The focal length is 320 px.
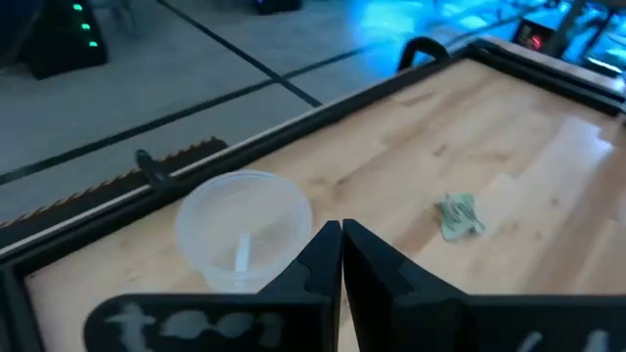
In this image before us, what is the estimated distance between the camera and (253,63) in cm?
255.4

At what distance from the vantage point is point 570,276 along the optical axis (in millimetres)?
333

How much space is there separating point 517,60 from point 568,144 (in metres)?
0.284

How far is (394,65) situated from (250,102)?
1358mm

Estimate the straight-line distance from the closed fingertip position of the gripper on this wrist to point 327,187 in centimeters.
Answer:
28.8

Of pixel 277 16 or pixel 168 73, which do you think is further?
pixel 277 16

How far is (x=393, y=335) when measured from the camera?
0.059 m

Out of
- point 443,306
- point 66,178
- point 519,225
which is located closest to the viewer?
point 443,306

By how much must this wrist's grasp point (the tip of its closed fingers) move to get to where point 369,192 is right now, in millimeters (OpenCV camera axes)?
(57, -4, 288)

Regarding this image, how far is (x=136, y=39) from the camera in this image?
2.665 metres

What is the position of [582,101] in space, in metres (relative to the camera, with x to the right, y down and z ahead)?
(0.520, -0.153, 0.610)

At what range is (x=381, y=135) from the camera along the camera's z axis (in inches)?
19.13

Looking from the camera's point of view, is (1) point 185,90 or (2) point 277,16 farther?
(2) point 277,16

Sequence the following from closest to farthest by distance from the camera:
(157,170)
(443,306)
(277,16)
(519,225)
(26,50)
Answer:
(443,306) → (157,170) → (519,225) → (26,50) → (277,16)

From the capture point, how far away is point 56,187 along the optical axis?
4.900 ft

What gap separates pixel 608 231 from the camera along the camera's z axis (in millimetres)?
383

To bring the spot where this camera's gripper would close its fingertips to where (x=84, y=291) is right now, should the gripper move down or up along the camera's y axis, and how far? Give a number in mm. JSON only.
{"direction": "down", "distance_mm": 81}

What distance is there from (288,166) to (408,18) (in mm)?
3900

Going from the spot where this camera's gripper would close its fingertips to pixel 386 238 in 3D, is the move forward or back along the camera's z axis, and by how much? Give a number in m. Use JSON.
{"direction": "forward", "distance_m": 0.240}

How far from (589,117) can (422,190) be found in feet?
1.395

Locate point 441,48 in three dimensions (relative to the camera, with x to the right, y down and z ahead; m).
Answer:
(0.263, -0.274, 0.656)

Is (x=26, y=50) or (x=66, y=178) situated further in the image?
(x=26, y=50)

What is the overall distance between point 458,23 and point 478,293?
4.042 metres

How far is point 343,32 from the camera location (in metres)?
3.161

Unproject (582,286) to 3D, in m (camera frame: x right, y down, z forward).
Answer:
(0.278, 0.110, 0.326)

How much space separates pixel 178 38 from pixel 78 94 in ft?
3.451

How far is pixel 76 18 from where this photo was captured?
2.069 meters
